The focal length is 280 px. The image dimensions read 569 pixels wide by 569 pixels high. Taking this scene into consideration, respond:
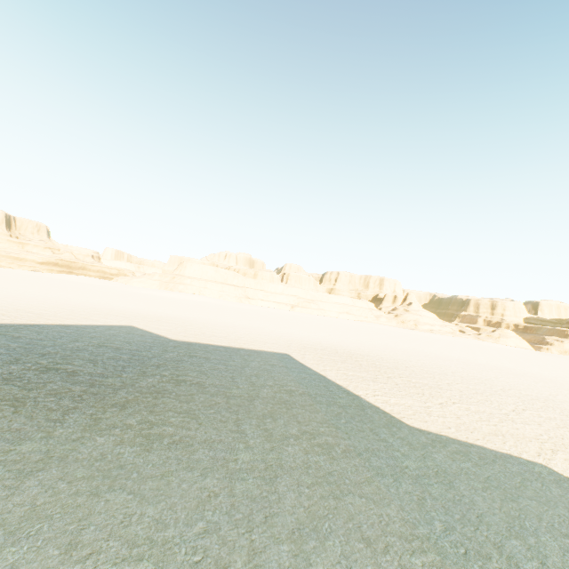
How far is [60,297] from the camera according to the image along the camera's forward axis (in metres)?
28.1

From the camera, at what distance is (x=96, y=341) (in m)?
12.7

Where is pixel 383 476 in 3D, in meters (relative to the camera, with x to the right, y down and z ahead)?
(1.97, 3.82, 5.64)

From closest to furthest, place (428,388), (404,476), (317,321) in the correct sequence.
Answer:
(404,476)
(428,388)
(317,321)

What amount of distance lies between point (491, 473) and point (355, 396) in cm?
467

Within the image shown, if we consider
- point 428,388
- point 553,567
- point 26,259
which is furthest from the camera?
point 26,259

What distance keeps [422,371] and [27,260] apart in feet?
312

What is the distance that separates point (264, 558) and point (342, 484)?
2198 mm

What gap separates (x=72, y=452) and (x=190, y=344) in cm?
1069

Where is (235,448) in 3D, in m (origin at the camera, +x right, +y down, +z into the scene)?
(-1.01, 3.35, 5.82)

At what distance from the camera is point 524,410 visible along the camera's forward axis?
41.8ft

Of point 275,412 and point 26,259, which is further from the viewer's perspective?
point 26,259

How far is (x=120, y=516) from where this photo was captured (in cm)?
373

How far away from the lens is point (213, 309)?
147 ft

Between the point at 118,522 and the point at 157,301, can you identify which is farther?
the point at 157,301

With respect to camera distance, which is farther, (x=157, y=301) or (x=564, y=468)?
(x=157, y=301)

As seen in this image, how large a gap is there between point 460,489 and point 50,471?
23.9 ft

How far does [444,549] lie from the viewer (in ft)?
13.3

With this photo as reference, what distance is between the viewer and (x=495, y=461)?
711cm

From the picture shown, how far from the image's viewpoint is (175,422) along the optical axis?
650cm

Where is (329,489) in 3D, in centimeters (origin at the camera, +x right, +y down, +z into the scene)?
(79, 359, 499)

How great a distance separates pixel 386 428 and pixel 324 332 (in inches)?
1130

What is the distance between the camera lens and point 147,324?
20062 mm
